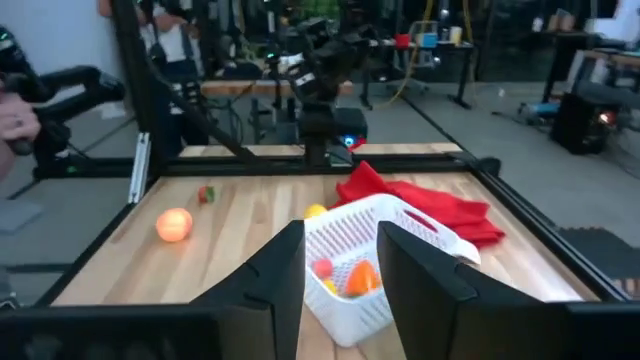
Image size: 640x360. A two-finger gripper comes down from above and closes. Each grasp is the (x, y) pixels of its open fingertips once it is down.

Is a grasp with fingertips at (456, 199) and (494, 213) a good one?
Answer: No

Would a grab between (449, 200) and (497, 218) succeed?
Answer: Yes

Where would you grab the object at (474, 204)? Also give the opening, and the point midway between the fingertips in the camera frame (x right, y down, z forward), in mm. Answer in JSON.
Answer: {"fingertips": [[453, 202], [491, 216]], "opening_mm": 68, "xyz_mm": [279, 55, 589]}

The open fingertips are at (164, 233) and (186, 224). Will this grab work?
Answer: No

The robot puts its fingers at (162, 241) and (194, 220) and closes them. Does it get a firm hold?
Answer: Yes

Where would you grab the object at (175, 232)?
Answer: [[149, 232], [200, 226]]

